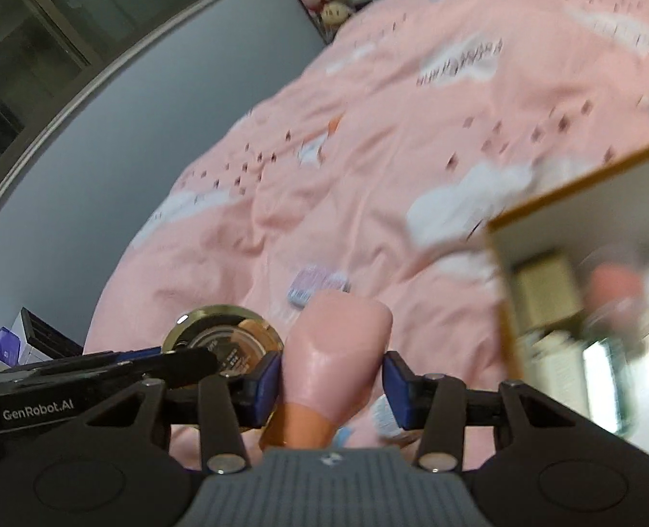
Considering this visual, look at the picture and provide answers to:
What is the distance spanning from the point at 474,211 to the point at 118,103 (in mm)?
1374

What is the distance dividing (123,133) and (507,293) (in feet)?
4.66

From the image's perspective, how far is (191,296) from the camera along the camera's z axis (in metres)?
0.40

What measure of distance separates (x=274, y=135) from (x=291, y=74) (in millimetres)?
1367

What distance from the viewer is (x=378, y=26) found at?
81.6cm

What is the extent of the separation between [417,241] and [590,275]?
170 millimetres

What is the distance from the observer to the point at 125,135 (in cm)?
118.7

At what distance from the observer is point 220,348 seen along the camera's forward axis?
0.18 meters

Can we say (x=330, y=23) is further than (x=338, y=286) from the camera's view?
Yes

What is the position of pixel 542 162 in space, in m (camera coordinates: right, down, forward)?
(0.214, -0.102, 0.300)

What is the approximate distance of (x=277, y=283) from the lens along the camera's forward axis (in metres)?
0.41

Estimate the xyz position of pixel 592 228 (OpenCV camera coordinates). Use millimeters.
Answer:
(203, -29, 219)

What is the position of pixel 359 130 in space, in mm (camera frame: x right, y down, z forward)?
(52, -199, 512)

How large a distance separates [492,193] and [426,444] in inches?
11.98

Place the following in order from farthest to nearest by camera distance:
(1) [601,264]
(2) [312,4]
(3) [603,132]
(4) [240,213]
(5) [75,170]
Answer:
(2) [312,4] > (5) [75,170] > (4) [240,213] > (3) [603,132] > (1) [601,264]

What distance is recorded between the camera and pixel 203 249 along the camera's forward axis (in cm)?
43.5

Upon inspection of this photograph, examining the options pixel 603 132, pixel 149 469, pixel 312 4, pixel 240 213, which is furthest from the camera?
pixel 312 4

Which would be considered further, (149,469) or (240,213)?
(240,213)

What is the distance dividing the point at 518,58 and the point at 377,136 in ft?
0.85

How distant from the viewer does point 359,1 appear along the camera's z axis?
1739mm

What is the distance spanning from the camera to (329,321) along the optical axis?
0.14 m

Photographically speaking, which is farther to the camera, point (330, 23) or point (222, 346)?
point (330, 23)

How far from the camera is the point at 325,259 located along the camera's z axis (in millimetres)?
405
